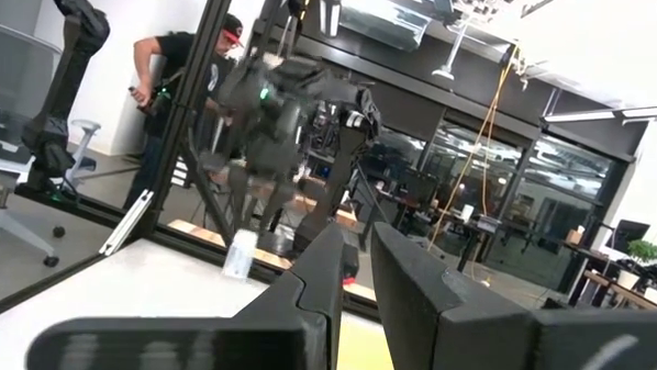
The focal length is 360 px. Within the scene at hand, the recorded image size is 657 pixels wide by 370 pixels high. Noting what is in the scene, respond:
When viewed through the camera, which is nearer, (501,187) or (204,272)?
(204,272)

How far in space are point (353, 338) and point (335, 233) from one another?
1.872 feet

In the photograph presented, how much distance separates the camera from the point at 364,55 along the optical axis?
15.002 feet

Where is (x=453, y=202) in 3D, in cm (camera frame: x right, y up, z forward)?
(161.4, -22.7, 459.4)

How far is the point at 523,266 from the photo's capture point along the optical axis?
4380 mm

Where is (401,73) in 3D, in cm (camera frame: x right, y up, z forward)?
(93.5, 143.6, 454.2)

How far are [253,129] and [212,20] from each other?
1.323 ft

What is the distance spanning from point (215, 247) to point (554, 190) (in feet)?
15.58

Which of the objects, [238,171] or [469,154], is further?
[469,154]

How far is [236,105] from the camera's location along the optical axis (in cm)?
47.9

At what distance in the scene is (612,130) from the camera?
4.36 meters

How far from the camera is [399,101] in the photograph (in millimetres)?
4548

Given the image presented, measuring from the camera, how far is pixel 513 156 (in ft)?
14.75

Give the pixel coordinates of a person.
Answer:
(173,53)

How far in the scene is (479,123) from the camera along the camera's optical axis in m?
4.52

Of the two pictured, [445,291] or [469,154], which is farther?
[469,154]

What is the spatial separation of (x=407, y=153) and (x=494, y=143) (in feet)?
3.68

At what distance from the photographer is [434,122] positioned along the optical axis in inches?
179.19
